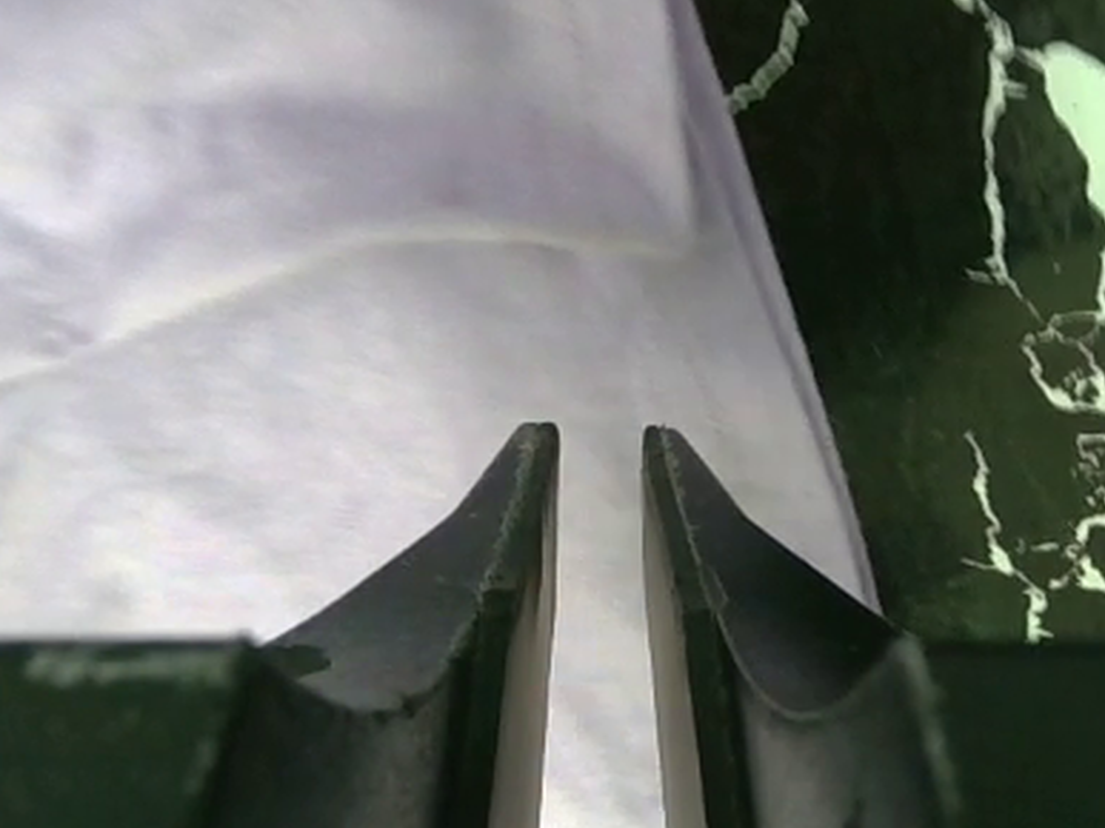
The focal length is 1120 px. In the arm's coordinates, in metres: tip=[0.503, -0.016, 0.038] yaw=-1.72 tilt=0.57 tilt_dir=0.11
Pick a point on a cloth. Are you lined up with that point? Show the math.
Cloth: at (207, 124)
Going straight down, the gripper lands at: (623, 386)
Gap right in the picture ≈ -0.063 m
Gap up in the picture ≈ 0.039 m
Picture right, in the arm's axes = (cos(yaw), sin(yaw)) = (cos(-1.72), sin(-1.72)) = (-0.149, -0.989)
Picture up, in the arm's axes = (-sin(yaw), cos(yaw)) = (0.989, -0.149)
Move = gap right × picture right + gap up × picture up = -0.063 × (-0.149, -0.989) + 0.039 × (0.989, -0.149) = (0.048, 0.056) m
Target = tip + move = (0.503, -0.016) + (0.048, 0.056) = (0.551, 0.040) m
Length of the move = √(0.048² + 0.056²) = 0.074 m
Lined up (within 0.02 m)? 0.074 ≥ 0.02, so no
